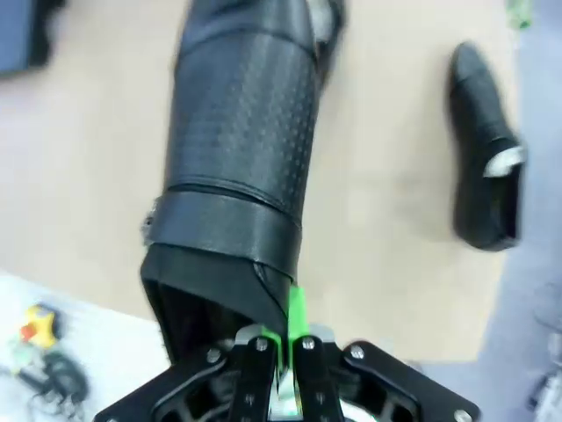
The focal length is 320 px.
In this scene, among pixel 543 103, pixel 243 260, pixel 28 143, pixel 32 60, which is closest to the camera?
pixel 243 260

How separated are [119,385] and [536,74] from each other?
2111 millimetres

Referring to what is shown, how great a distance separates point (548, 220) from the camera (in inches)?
47.84

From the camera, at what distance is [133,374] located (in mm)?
577

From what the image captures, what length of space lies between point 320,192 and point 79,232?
35.4 centimetres

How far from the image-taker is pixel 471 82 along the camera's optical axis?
1.030 feet

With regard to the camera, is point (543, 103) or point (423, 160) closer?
point (423, 160)

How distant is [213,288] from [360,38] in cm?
38.5

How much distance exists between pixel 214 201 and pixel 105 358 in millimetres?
670

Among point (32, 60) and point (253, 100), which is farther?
point (32, 60)

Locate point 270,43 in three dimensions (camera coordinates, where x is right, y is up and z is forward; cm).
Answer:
(-0.4, 7.1, 11.7)

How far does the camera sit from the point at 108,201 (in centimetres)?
40.1

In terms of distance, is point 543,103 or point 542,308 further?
point 542,308

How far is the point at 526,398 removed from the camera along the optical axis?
1.321 m

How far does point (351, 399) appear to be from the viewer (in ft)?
0.301

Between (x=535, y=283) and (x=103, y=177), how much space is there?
183.0 cm

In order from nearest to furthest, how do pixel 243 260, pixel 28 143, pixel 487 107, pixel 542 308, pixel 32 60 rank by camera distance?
pixel 243 260
pixel 487 107
pixel 32 60
pixel 28 143
pixel 542 308

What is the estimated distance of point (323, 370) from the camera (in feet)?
0.286

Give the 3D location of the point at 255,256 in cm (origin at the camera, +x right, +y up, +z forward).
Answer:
(-0.8, -1.3, 10.6)

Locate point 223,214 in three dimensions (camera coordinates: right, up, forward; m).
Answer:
(-0.019, 0.001, 0.106)

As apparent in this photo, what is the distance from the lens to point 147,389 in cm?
7.7

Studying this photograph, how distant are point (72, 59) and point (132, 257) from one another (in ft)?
1.088

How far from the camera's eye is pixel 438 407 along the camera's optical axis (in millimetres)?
69
